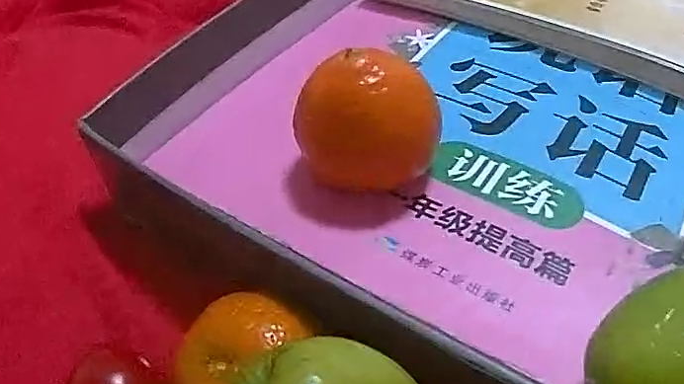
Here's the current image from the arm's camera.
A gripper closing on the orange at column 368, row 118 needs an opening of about 1.6 inches.
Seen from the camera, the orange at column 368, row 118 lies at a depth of 6.1 inches.
